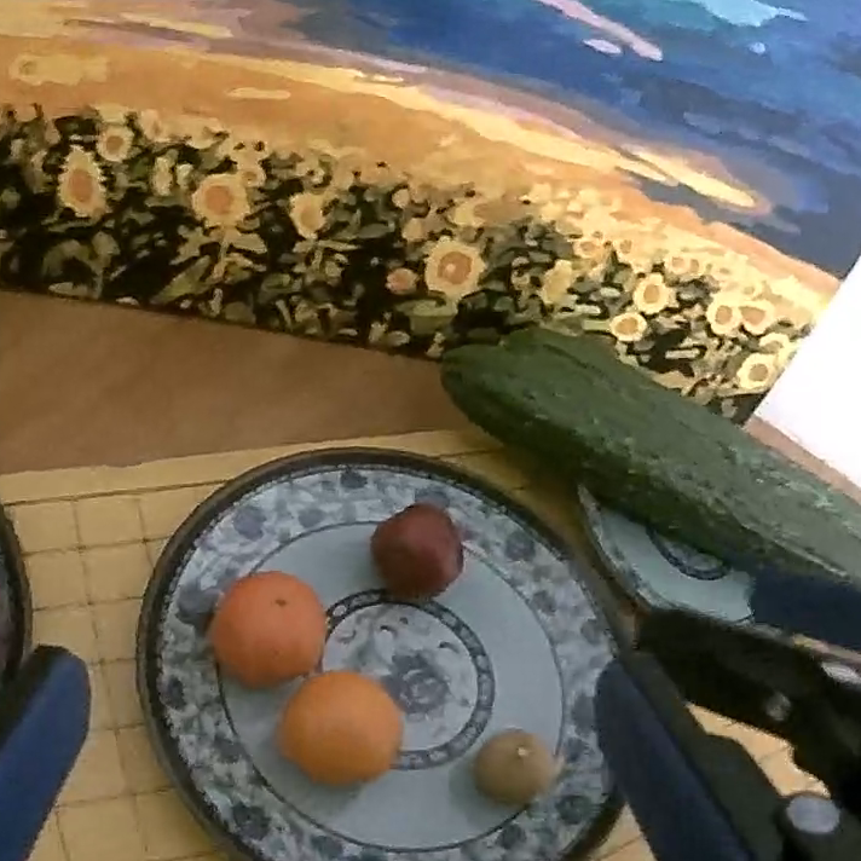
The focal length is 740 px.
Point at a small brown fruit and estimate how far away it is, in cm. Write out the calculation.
Location: (419, 547)
Edges: (398, 513), (438, 594)
Apparent size = sqrt((438 - 398)^2 + (594 - 513)^2) = 90 px
Physical size ≈ 3.1 cm
Distance = focal length * physical size / apparent size = 740 * 3.1 / 90 = 25.5 cm
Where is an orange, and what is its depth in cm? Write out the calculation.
Location: (271, 623)
Edges: (215, 652), (320, 604)
Apparent size = sqrt((320 - 215)^2 + (652 - 604)^2) = 115 px
Physical size ≈ 3.5 cm
Distance = focal length * physical size / apparent size = 740 * 3.5 / 115 = 22.5 cm
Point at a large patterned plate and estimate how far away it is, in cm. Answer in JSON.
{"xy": [513, 649], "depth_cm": 25.9}
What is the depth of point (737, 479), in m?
0.29
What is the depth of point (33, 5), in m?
0.23
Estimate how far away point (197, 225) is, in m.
0.31
